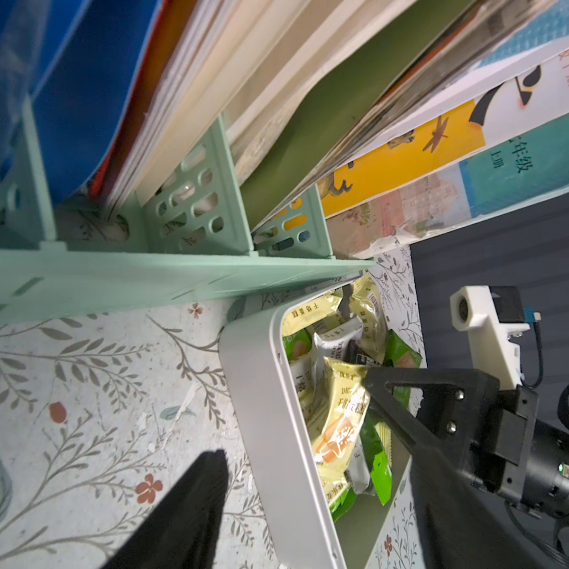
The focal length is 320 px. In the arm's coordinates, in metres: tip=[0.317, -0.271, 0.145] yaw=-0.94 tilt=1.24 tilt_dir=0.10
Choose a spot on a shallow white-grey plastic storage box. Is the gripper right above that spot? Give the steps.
Shallow white-grey plastic storage box: at (310, 546)
Spot straight below the gripper: (97, 465)
Offset right in the picture ≈ 0.136 m
Offset up in the picture ≈ -0.047 m
Picture right, in the arm's axes = (cos(yaw), sin(yaw)) = (cos(-0.94), sin(-0.94)) = (0.590, -0.808)
Picture up, in the arm's axes = (-sin(yaw), cos(yaw)) = (0.808, 0.590)
Move = offset right × picture right + offset up × picture up = 0.136 × (0.590, -0.808) + (-0.047) × (0.808, 0.590) = (0.042, -0.138) m
New position = tip + move = (0.317, -0.271) + (0.042, -0.138) = (0.359, -0.409) m
Distance to move = √(0.042² + (-0.138)²) = 0.144 m
Lined up (within 0.02 m)? 0.144 ≥ 0.02, so no
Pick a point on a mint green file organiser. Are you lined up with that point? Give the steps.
Mint green file organiser: at (0, 275)
Spot straight below the gripper: (97, 465)
Offset right in the picture ≈ -0.075 m
Offset up in the picture ≈ 0.042 m
Picture right, in the arm's axes = (cos(yaw), sin(yaw)) = (cos(-0.94), sin(-0.94)) = (0.590, -0.808)
Picture up, in the arm's axes = (-sin(yaw), cos(yaw)) = (0.808, 0.590)
Move = offset right × picture right + offset up × picture up = -0.075 × (0.590, -0.808) + 0.042 × (0.808, 0.590) = (-0.010, 0.085) m
New position = tip + move = (0.317, -0.271) + (-0.010, 0.085) = (0.307, -0.186) m
Distance to move = √((-0.010)² + 0.085²) = 0.086 m
Lined up (within 0.02 m)? 0.086 ≥ 0.02, so no
